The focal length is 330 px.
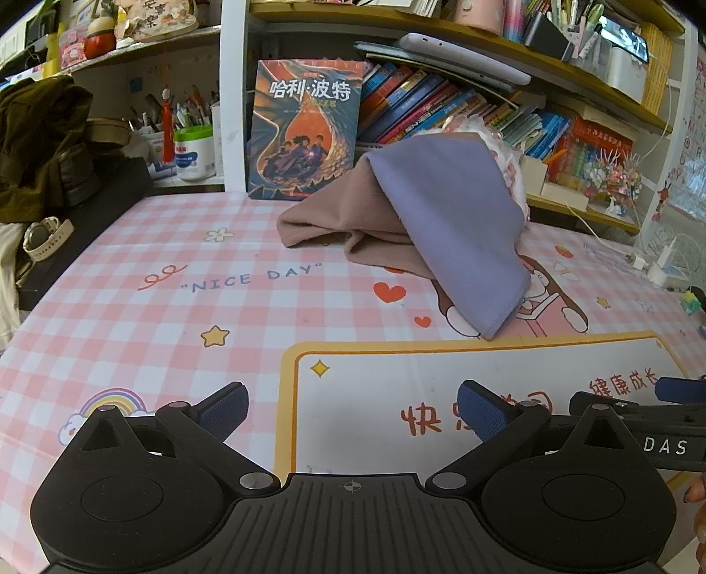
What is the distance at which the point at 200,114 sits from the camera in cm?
57.0

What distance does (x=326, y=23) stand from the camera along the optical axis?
0.42 meters

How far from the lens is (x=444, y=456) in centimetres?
20.0

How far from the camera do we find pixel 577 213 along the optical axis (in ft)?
1.82

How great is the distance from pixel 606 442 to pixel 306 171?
0.48m

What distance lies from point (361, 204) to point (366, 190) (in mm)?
17

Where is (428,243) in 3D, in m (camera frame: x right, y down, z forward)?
(0.068, -0.056, 0.292)

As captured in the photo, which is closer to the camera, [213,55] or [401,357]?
[401,357]

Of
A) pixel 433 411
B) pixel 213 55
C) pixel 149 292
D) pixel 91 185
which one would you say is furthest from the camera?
pixel 213 55

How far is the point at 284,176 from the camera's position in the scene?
0.47 meters

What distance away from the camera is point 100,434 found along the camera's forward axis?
6.8 cm

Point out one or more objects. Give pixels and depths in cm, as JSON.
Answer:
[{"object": "table", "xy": [133, 318], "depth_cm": 26.6}]

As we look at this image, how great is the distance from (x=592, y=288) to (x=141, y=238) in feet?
2.12

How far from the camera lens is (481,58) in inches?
14.29

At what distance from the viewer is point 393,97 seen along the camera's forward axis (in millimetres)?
498

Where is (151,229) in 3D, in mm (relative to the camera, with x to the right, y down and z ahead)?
(-290, -108, 400)

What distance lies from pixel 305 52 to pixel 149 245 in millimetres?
537

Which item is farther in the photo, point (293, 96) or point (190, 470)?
point (293, 96)
